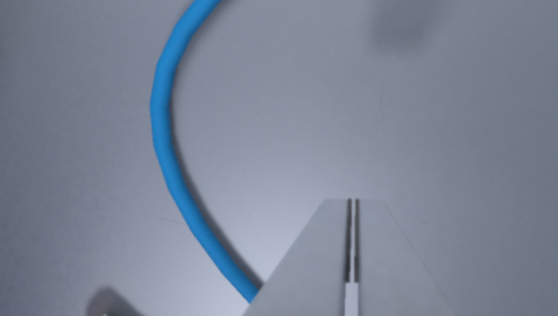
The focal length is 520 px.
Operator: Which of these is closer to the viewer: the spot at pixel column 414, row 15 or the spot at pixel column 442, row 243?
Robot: spot at pixel column 414, row 15
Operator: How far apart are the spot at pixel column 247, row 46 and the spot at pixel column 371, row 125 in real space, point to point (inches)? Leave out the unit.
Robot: 2.0
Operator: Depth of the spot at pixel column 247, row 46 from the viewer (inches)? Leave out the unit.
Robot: 7.3
